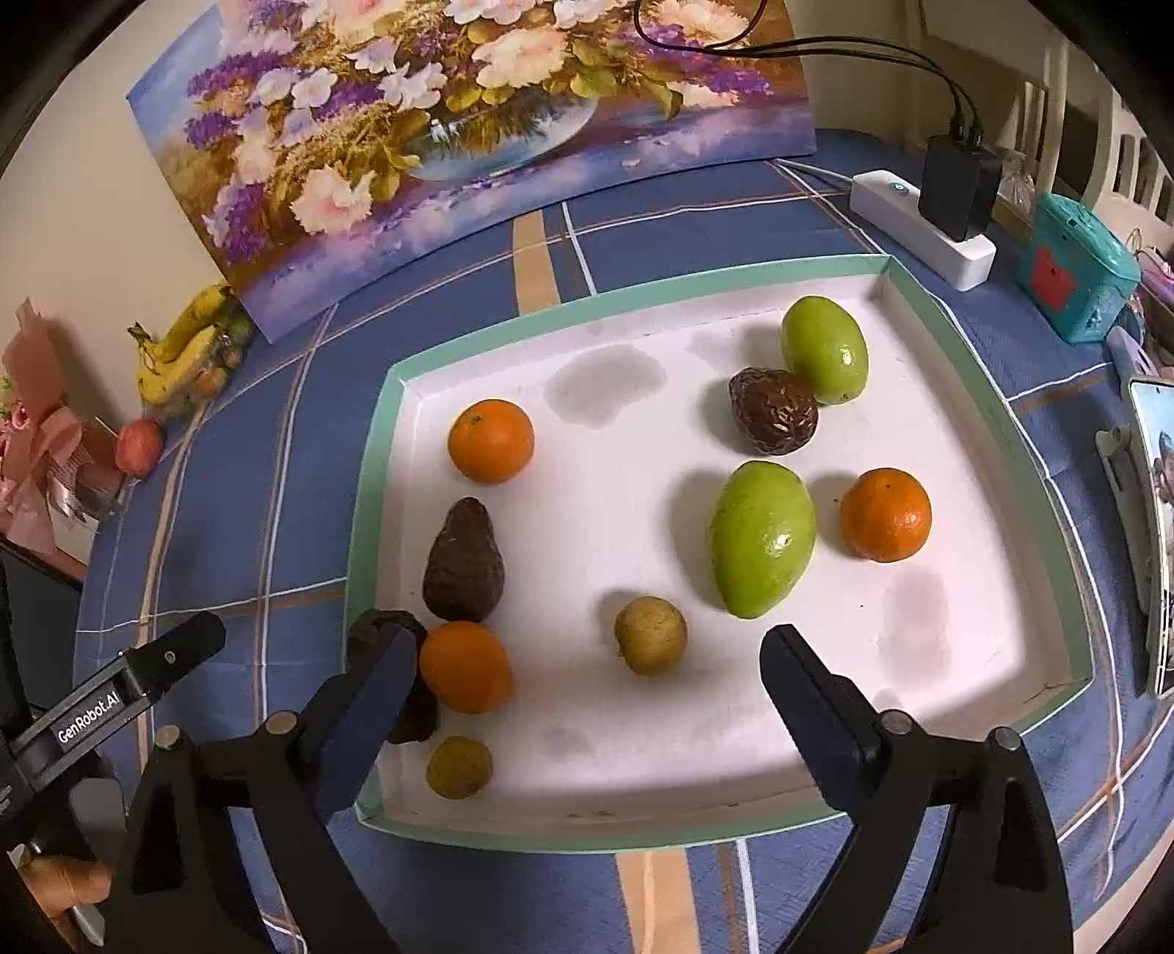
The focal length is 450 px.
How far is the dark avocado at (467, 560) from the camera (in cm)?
17.8
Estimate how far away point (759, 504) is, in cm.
13.4
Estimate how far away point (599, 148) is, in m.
0.29
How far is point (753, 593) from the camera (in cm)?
13.3
